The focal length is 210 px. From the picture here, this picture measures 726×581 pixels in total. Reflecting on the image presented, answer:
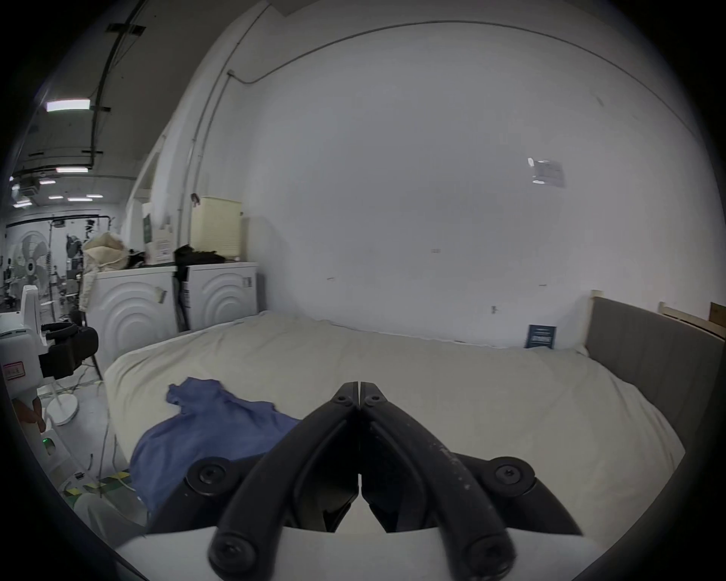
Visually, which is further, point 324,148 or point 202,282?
point 324,148

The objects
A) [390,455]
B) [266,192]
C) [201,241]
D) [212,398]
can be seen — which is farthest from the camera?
[266,192]

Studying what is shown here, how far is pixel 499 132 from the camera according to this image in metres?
0.847

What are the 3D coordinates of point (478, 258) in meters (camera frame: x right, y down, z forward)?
(0.602, -0.170, 1.012)

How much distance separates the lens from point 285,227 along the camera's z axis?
4.908 ft

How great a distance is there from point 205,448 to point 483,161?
1570 millimetres

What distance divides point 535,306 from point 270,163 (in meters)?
2.141

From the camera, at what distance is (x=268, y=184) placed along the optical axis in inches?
60.48

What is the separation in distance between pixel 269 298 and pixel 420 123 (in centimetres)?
166.6

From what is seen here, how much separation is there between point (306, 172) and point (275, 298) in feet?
3.234

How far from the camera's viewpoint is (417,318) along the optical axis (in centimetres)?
116.9

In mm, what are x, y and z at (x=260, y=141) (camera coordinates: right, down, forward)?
(-960, -1400, 1545)

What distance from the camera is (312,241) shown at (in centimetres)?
140.6

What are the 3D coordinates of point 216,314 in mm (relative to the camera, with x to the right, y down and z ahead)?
(-958, 152, 1188)

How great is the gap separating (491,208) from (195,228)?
1975 mm

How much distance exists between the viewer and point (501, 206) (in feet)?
3.036

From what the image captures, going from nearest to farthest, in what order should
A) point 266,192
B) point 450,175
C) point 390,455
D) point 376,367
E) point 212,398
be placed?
point 390,455
point 212,398
point 376,367
point 450,175
point 266,192

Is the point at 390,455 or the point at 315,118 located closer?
the point at 390,455

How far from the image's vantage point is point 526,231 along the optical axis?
887 mm

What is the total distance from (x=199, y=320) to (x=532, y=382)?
66.44 inches

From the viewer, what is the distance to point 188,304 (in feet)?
3.285

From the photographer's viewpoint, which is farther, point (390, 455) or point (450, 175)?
point (450, 175)

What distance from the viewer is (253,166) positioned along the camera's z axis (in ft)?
5.242
